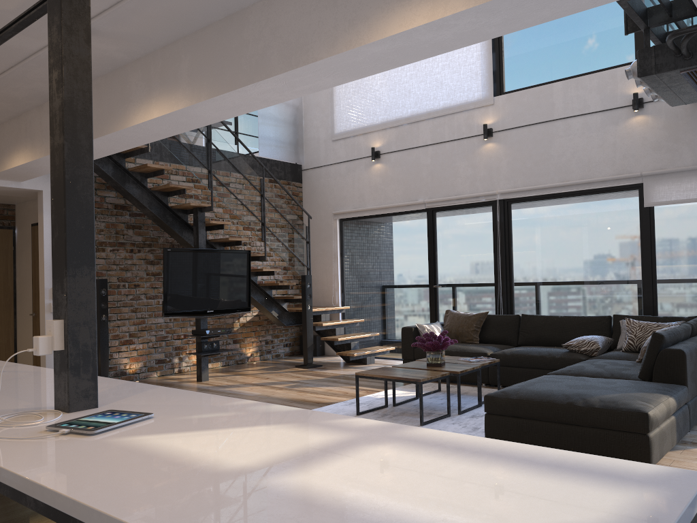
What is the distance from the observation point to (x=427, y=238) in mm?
8021

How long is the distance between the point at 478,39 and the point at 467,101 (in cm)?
492

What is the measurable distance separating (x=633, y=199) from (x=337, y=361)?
4.26 m

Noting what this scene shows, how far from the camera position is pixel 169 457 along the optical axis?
1.39 m

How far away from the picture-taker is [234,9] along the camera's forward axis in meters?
3.43

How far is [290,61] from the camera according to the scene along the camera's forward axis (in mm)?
3187

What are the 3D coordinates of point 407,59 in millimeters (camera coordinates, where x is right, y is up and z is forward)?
(300, 1074, 3072)

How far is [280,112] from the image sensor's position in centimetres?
904

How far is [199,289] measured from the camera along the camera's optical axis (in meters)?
6.75

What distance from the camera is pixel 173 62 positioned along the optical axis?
12.7 feet

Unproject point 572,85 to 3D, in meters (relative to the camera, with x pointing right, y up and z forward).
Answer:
(2.50, 2.07, 6.74)

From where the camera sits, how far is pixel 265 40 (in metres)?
3.31

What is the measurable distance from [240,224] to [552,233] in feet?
13.6

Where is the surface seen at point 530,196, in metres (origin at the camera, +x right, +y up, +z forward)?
(2.14, 0.87, 7.11)

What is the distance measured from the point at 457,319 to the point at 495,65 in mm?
3132

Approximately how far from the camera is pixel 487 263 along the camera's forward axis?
751 centimetres

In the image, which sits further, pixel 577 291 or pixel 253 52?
pixel 577 291

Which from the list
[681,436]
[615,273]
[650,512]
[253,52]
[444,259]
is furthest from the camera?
[444,259]

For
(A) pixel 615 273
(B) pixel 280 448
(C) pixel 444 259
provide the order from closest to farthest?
(B) pixel 280 448, (A) pixel 615 273, (C) pixel 444 259

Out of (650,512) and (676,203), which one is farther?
(676,203)

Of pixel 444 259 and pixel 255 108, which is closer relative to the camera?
pixel 255 108

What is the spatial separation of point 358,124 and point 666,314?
187 inches

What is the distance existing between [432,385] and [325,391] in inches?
43.4
